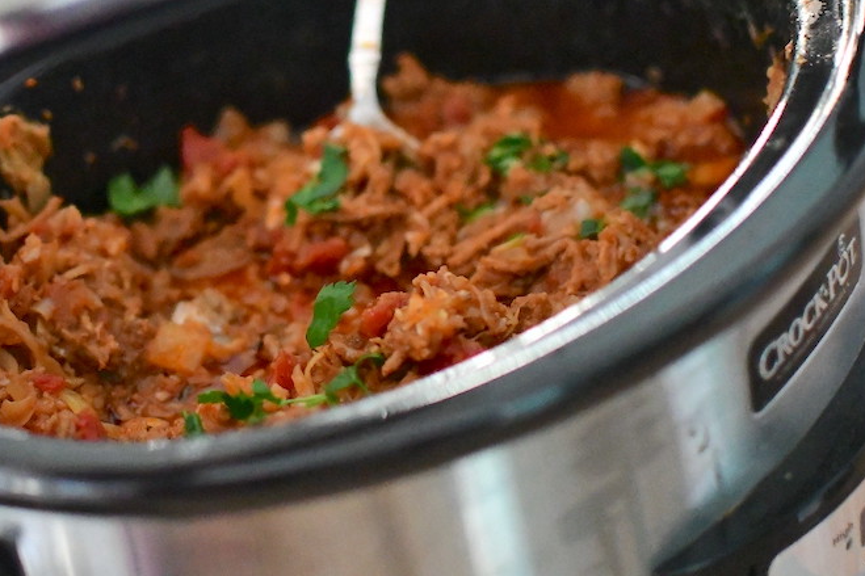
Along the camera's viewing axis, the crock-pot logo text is 53.4 centimetres out.
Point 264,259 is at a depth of 75.3 centimetres.
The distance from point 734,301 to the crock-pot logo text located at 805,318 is 5.1 centimetres.
